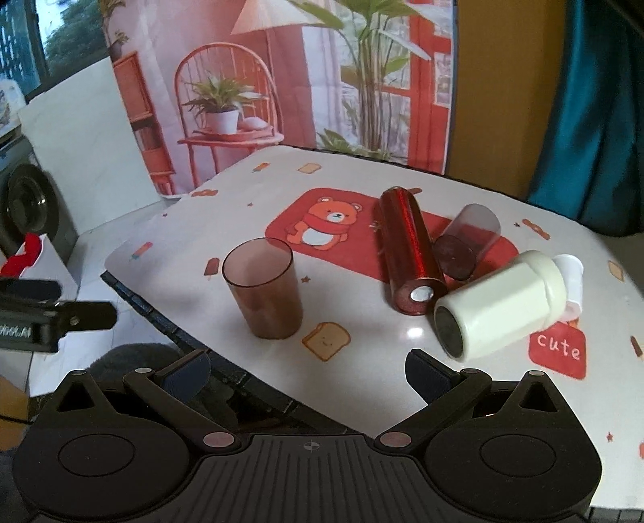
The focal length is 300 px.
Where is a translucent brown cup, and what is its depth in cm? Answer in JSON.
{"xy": [258, 271], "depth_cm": 29.8}
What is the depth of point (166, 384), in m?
0.092
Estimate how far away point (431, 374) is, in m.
0.104
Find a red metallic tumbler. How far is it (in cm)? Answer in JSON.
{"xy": [417, 278], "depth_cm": 28.0}
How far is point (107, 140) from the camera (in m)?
1.214
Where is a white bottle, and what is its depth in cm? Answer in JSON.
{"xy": [519, 300], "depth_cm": 22.5}
